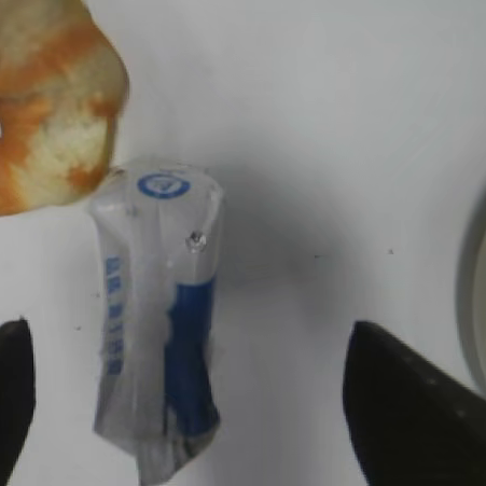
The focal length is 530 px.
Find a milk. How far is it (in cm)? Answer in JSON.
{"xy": [161, 323], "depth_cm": 13.2}
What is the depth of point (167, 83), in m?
0.224
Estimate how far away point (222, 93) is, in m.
0.225
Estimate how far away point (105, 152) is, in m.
0.207
